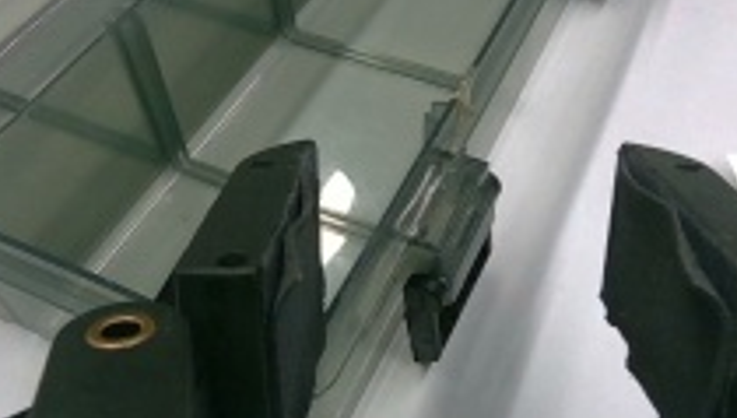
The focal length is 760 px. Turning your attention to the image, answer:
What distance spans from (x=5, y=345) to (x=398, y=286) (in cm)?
8.0

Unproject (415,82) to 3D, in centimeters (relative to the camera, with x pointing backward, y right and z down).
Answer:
(-18.6, 1.2, -3.0)

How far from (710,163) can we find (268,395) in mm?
126

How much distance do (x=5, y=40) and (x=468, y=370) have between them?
145mm

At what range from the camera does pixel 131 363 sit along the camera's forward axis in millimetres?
69

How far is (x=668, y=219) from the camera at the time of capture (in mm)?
86

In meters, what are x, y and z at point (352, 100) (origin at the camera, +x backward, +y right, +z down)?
(-0.183, -0.003, -0.026)

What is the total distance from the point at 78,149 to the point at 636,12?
14.3cm

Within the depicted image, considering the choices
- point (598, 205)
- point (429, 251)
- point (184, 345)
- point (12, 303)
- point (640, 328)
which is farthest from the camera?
point (598, 205)

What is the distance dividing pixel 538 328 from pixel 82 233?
3.59 inches

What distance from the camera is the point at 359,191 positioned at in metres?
0.164

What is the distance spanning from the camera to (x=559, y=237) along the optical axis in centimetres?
15.5

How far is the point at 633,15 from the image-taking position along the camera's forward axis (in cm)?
20.0

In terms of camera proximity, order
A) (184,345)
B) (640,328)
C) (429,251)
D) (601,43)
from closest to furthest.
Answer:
1. (184,345)
2. (640,328)
3. (429,251)
4. (601,43)

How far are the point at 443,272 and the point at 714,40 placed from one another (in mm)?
120

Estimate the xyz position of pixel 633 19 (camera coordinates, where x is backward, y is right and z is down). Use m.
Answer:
(-0.199, 0.070, -0.050)

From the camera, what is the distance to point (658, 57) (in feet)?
0.621

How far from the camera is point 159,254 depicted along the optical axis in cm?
15.7

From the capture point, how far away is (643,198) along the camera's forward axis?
9.2 cm

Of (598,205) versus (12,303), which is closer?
(12,303)

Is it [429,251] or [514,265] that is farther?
[514,265]

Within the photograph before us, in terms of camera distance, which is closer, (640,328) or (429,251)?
(640,328)

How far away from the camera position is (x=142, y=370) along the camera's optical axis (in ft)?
0.224
